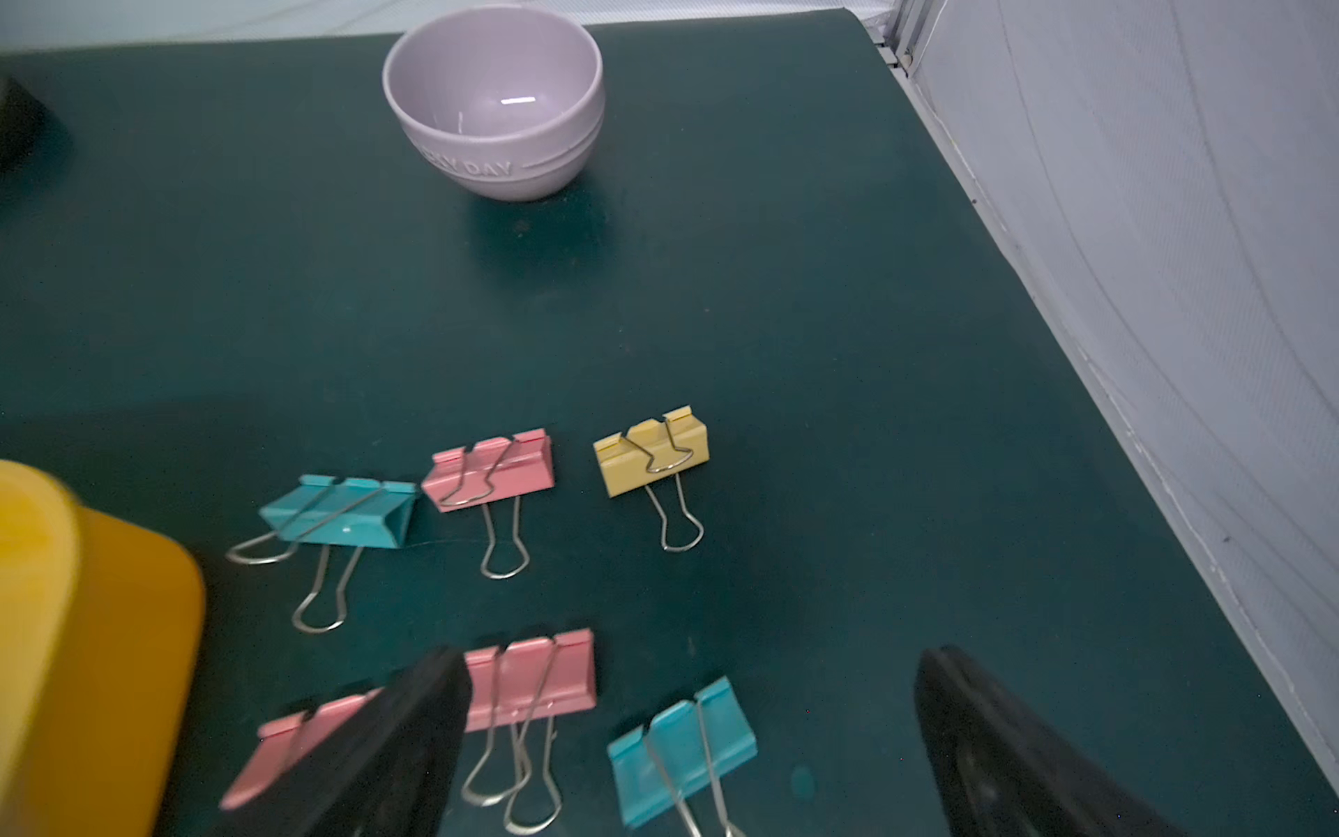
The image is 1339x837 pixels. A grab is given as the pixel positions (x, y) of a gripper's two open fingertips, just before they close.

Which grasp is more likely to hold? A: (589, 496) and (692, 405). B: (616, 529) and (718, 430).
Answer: A

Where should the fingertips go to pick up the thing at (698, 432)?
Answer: [[637, 413], [671, 500]]

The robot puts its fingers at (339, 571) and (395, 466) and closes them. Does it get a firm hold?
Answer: Yes

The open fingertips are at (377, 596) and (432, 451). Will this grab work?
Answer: No

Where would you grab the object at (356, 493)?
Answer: [[310, 603], [395, 437]]

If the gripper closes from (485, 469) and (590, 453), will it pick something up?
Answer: No

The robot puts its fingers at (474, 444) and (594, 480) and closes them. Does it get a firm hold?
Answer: No

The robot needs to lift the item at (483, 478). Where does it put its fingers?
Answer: [[492, 430], [510, 515]]

